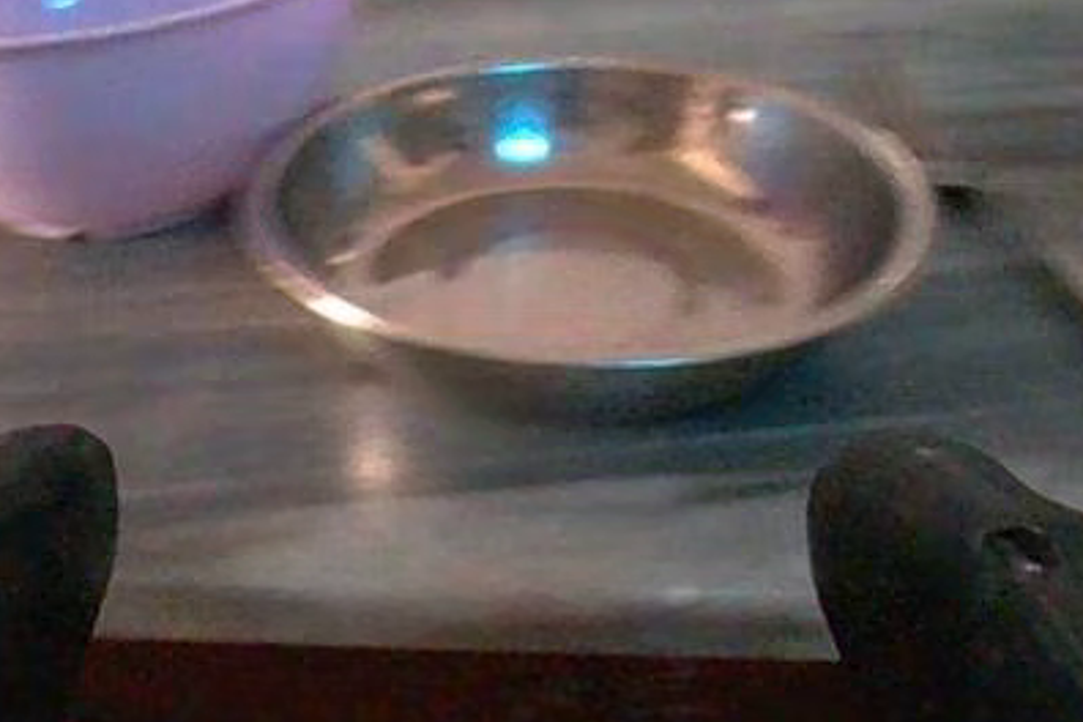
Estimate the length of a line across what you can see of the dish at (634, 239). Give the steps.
Real span ≈ 13.8 cm
Edges: (244, 239), (931, 239)
Apparent span = 931 - 244 = 687 px
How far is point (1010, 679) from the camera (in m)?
0.071
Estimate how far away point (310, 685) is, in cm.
20.2
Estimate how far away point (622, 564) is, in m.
0.194
